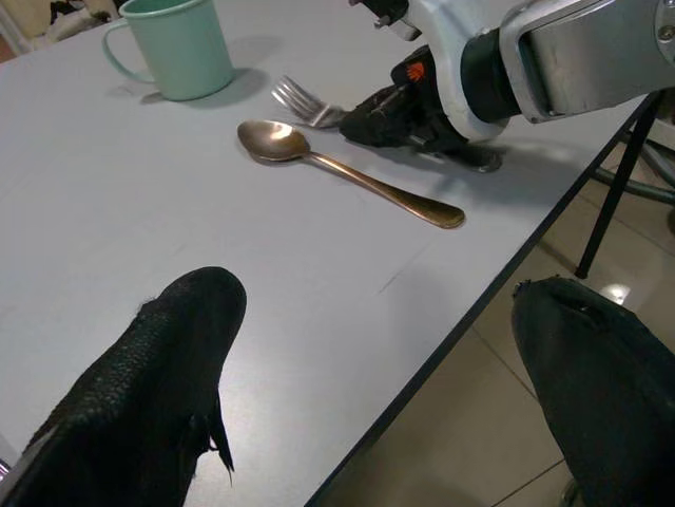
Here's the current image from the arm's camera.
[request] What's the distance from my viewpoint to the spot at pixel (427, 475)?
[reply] ~793 mm
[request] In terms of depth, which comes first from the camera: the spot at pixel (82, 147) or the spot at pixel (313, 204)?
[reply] the spot at pixel (313, 204)
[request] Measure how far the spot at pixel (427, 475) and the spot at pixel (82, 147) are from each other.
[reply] ~760 mm
